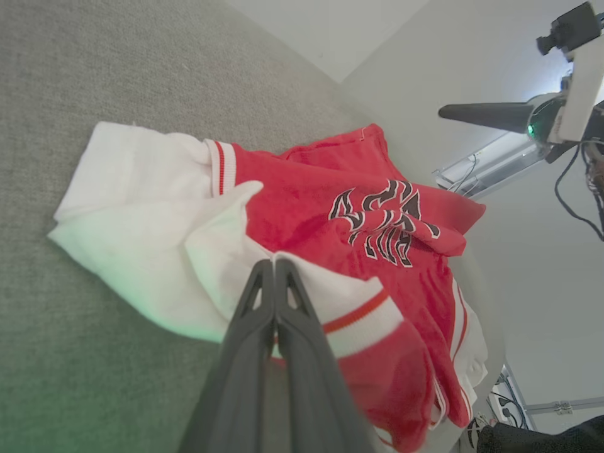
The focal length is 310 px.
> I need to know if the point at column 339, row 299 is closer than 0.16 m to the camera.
Yes.
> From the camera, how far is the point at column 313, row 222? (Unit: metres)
0.200 m.
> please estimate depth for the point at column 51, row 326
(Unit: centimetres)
9.1 cm.
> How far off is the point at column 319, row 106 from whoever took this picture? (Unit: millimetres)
295 mm.
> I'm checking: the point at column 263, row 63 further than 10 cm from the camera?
Yes.
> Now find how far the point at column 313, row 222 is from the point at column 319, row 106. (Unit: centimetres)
14.8 cm.
